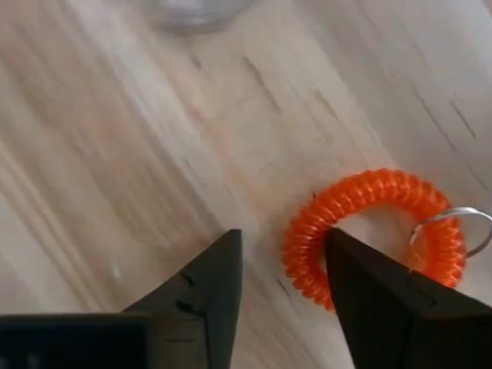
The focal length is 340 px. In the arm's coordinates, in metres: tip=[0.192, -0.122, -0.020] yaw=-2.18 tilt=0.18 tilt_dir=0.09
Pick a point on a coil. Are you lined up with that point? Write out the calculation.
Coil: pixel (303, 255)
Where the gripper would land: (286, 242)
Gap right in the image ≈ 0.006 m
Gap up in the image ≈ 0.000 m
Image right, in the arm's axes = (cos(yaw), sin(yaw)) = (cos(-2.18), sin(-2.18)) = (-0.572, -0.820)
Image up, in the arm's axes = (-sin(yaw), cos(yaw)) = (0.820, -0.572)
Move = gap right × image right + gap up × image up = 0.006 × (-0.572, -0.820) + 0.000 × (0.820, -0.572) = (-0.003, -0.005) m
Target = tip + move = (0.192, -0.122) + (-0.003, -0.005) = (0.189, -0.127) m
Distance to move = √((-0.003)² + (-0.005)²) = 0.006 m
Lined up (within 0.02 m)? 0.006 < 0.02, so yes
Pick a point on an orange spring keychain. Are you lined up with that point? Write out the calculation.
Orange spring keychain: pixel (375, 236)
Where the gripper would land: (286, 242)
Gap right in the image ≈ 0.026 m
Gap up in the image ≈ 0.006 m
Image right, in the arm's axes = (cos(yaw), sin(yaw)) = (cos(-2.18), sin(-2.18)) = (-0.572, -0.820)
Image up, in the arm's axes = (-sin(yaw), cos(yaw)) = (0.820, -0.572)
Move = gap right × image right + gap up × image up = 0.026 × (-0.572, -0.820) + 0.006 × (0.820, -0.572) = (-0.010, -0.025) m
Target = tip + move = (0.192, -0.122) + (-0.010, -0.025) = (0.182, -0.147) m
Distance to move = √((-0.010)² + (-0.025)²) = 0.027 m
Lined up (within 0.02 m)? 0.027 ≥ 0.02, so no
